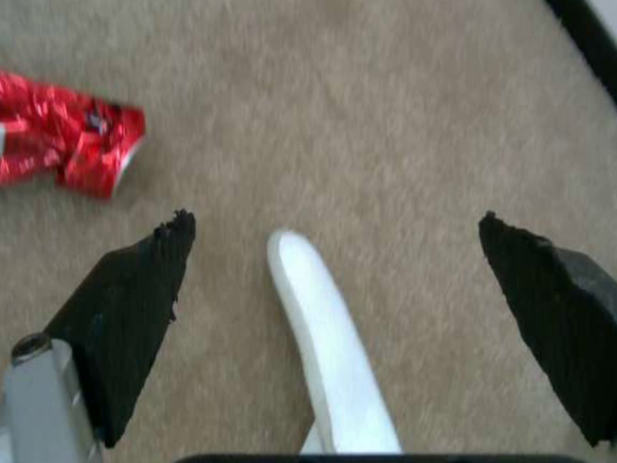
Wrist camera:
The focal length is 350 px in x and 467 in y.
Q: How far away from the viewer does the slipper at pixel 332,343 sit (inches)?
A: 10.6
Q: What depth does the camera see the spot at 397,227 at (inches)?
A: 14.6
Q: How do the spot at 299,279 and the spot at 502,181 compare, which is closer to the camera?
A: spot at 299,279
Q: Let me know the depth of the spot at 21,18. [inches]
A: 11.4
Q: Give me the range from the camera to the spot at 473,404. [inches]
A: 13.8
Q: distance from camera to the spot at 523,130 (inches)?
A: 19.6
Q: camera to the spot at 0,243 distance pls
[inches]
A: 9.5
